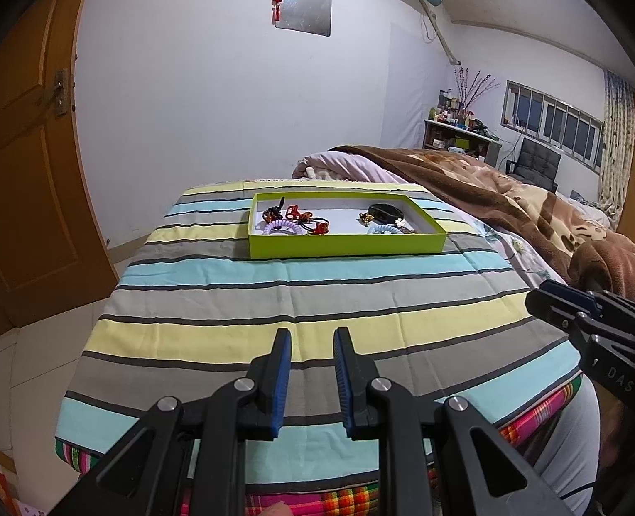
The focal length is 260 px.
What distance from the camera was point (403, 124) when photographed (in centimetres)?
199.2

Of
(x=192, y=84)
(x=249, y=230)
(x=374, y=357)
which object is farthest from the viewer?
(x=192, y=84)

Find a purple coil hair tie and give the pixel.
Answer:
(281, 224)

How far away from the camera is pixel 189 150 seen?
112.2cm

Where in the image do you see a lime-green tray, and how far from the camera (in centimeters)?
(348,246), 32.2 centimeters

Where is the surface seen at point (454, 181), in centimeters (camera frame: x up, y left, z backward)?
(26.4, -46.8, -75.3)

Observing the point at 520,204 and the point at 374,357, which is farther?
the point at 520,204

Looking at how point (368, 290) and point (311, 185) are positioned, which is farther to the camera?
point (311, 185)

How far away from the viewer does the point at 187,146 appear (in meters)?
1.10

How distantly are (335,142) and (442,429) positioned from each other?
5.983 ft

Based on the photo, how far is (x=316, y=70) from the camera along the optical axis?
1.27 m

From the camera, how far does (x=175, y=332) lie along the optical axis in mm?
208

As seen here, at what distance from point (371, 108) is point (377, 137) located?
264 mm

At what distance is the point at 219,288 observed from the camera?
265mm

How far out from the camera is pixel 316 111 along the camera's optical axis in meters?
1.44

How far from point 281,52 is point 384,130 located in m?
1.10

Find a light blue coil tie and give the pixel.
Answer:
(383, 230)

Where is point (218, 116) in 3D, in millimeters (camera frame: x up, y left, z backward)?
(749, 510, -1115)

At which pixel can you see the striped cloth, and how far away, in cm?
[306, 299], 26.2 cm

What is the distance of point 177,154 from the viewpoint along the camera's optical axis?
1094 mm

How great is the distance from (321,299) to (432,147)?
2.52 m
